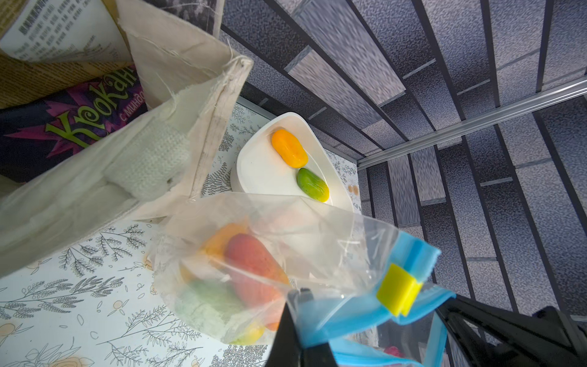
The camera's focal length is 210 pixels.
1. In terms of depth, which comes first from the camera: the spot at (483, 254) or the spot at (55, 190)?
spot at (55, 190)
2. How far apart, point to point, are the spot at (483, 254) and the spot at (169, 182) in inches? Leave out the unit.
32.3
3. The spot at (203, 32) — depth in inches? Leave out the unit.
5.0
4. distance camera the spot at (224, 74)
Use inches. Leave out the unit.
5.2
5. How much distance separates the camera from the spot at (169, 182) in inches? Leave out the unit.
4.5
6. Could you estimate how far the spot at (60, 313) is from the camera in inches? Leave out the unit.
9.6
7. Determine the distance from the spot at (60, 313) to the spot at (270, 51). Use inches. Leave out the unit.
19.6
